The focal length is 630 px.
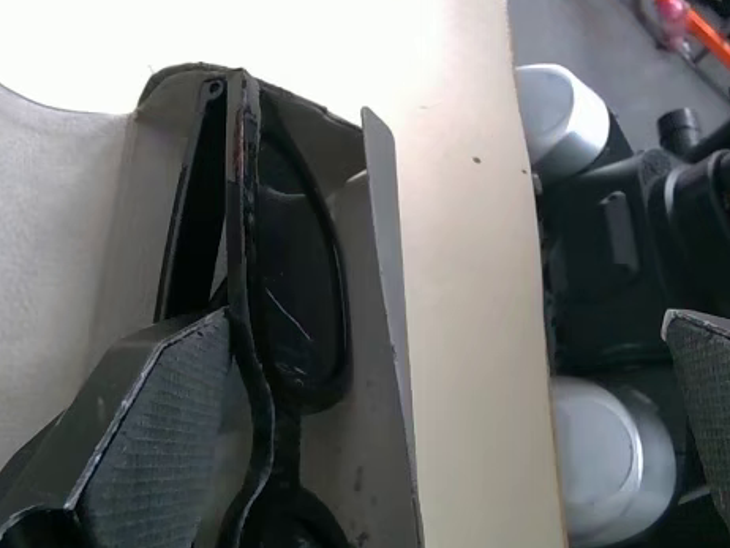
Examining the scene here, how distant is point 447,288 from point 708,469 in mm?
91

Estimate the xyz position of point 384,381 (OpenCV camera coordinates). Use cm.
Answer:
(0.4, 2.1, 11.8)

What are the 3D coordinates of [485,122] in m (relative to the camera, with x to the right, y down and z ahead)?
(0.042, -0.052, 0.210)

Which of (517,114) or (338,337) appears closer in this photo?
(338,337)

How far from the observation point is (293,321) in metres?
0.12

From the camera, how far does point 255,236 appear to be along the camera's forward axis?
0.11 metres

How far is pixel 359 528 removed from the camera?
0.366 feet

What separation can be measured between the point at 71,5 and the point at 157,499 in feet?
0.42

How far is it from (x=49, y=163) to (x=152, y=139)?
2.1 cm

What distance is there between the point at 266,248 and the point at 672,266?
0.27 metres

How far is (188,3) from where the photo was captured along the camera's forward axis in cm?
16.8

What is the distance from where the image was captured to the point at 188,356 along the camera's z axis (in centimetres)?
8.5

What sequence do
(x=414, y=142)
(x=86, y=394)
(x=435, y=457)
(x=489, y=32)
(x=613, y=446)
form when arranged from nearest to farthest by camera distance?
(x=86, y=394)
(x=435, y=457)
(x=414, y=142)
(x=489, y=32)
(x=613, y=446)

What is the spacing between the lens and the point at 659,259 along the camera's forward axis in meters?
0.32

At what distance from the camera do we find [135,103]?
0.483ft

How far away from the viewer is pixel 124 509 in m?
0.07

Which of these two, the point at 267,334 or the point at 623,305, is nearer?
the point at 267,334
